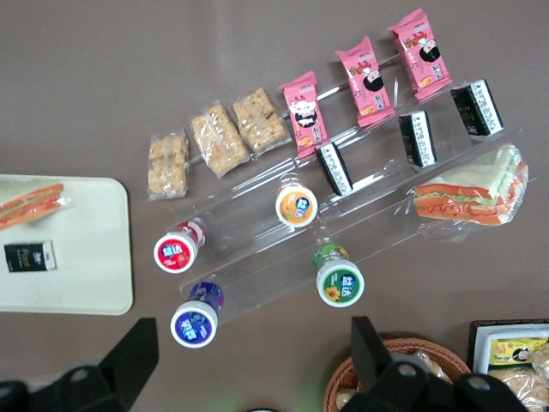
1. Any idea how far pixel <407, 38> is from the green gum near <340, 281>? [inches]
About 14.8 inches
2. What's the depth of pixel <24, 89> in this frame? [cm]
About 57.2 centimetres
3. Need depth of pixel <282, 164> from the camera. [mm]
About 592 millimetres
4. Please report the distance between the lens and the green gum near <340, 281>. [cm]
About 38.7 centimetres
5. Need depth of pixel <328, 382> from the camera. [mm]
About 672 millimetres
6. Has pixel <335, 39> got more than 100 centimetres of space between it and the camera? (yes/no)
No
